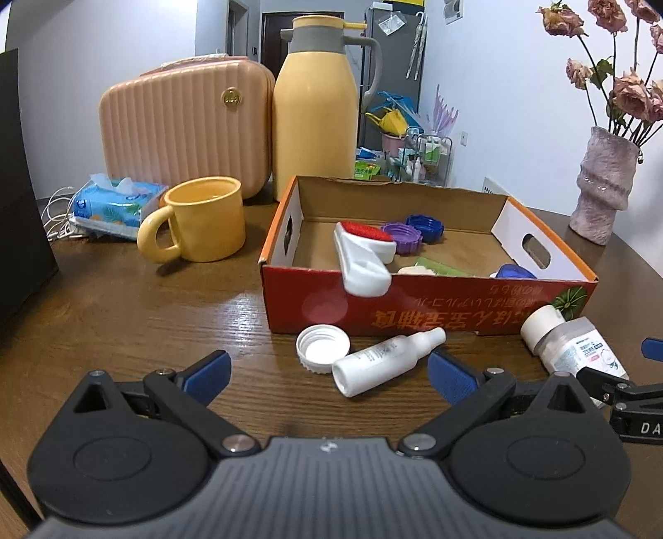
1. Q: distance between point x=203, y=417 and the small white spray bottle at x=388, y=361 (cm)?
16
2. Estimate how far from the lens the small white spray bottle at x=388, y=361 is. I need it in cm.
21
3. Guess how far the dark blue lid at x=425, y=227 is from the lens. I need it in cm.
41
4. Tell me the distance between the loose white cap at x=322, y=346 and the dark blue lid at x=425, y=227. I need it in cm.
26
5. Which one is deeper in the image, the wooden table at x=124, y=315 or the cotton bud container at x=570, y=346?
wooden table
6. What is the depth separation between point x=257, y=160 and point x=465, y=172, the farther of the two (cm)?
120
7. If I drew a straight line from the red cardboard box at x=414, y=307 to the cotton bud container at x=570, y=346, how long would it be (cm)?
14
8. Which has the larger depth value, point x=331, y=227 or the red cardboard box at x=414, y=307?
point x=331, y=227
